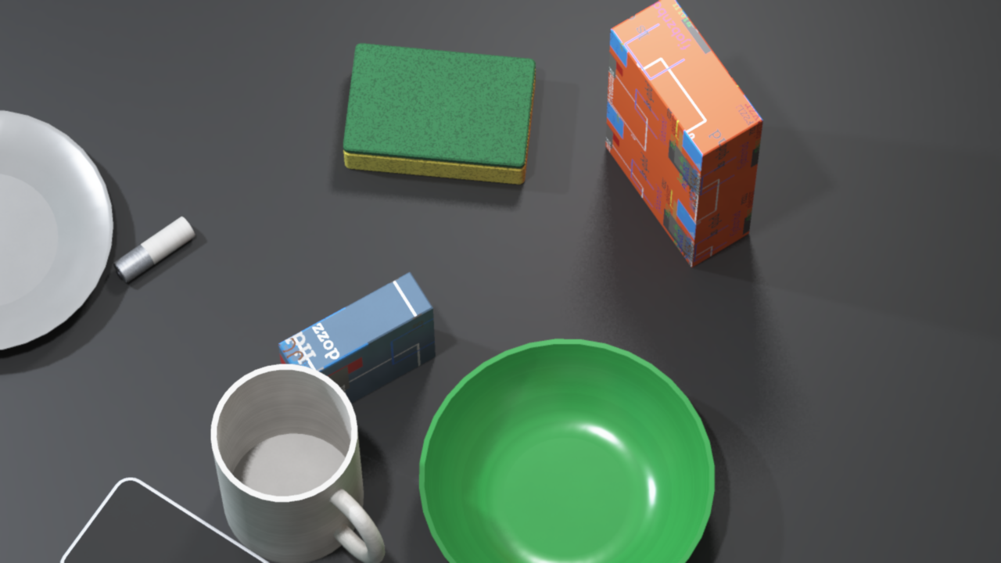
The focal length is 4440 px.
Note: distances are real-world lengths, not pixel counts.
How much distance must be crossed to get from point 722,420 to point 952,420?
0.441 ft

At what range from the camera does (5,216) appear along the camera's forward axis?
2.640 meters

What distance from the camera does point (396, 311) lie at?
253.6 centimetres

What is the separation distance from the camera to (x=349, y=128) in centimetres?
263.2

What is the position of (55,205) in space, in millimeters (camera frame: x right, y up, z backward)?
(-265, 45, -2641)

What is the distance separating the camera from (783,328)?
8.581 feet

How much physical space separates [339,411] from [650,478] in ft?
0.632

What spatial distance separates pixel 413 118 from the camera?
2.635 metres

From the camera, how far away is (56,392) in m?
2.602

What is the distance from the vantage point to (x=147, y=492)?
8.432 feet

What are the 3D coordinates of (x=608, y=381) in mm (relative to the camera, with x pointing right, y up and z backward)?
(63, -58, -2580)

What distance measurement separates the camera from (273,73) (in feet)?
8.789

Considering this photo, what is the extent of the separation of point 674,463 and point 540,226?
0.174 meters

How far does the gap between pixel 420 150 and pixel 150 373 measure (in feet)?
0.678
